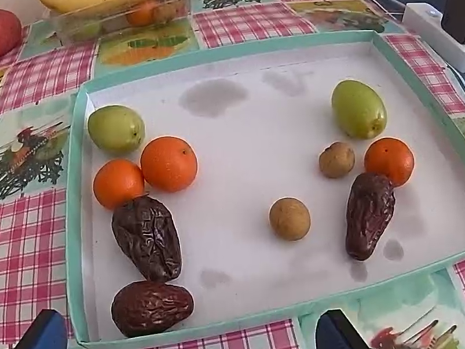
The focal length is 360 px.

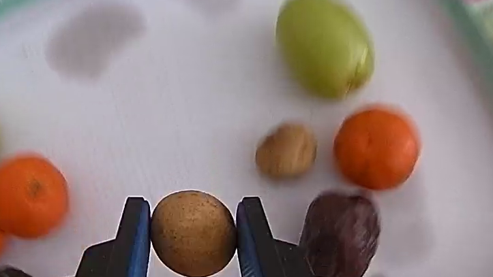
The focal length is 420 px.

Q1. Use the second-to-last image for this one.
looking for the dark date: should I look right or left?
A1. Left.

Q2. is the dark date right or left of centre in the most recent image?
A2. Right.

